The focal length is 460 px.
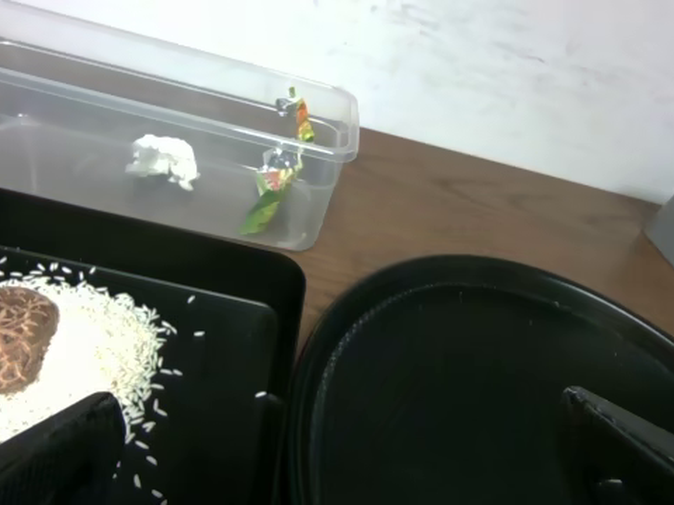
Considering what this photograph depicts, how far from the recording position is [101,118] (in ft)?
0.982

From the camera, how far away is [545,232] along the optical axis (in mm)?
510

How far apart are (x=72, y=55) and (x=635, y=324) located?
0.539 metres

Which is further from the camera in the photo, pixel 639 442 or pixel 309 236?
pixel 309 236

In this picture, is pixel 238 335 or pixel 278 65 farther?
pixel 278 65

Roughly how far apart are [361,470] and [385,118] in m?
0.465

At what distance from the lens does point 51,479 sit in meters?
0.073

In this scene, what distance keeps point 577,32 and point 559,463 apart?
0.483 meters

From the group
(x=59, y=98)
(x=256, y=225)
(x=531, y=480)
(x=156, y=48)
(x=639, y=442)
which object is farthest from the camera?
(x=156, y=48)

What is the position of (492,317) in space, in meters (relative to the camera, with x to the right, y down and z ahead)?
(0.125, 0.053, 0.367)

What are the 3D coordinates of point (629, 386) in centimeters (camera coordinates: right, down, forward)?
(22.4, 10.3, 34.5)

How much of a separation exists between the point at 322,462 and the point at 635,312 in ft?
1.033

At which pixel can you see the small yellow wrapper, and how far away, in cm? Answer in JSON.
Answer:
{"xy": [273, 177], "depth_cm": 32.7}

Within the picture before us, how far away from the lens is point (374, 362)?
302 mm

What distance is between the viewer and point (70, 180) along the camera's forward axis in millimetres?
337

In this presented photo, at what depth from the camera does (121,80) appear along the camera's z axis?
0.411 meters

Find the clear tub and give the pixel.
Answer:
(70, 177)

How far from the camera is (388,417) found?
0.897ft

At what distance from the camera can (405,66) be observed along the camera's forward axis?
55.8 centimetres
